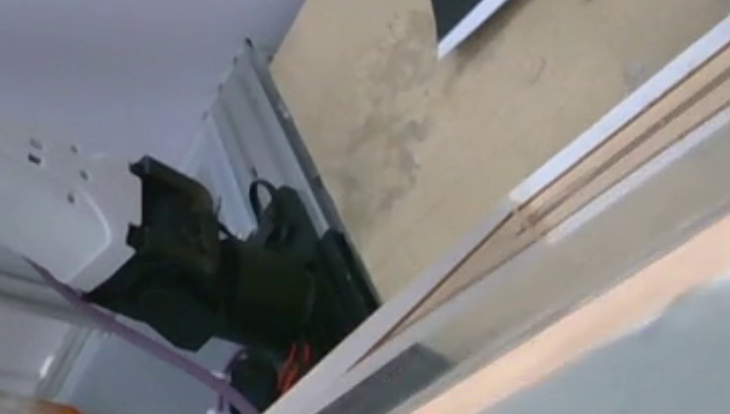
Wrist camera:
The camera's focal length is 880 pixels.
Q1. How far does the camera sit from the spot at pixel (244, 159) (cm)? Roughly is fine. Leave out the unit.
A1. 72

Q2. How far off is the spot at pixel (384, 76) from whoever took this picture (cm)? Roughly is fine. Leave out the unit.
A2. 58

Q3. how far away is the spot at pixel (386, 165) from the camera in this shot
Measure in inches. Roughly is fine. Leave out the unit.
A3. 22

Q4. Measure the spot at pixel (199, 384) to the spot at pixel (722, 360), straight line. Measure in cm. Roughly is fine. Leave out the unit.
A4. 64

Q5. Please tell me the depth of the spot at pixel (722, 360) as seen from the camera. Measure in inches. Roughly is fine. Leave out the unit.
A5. 2

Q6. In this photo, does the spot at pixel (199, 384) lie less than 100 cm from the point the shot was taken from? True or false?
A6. True.

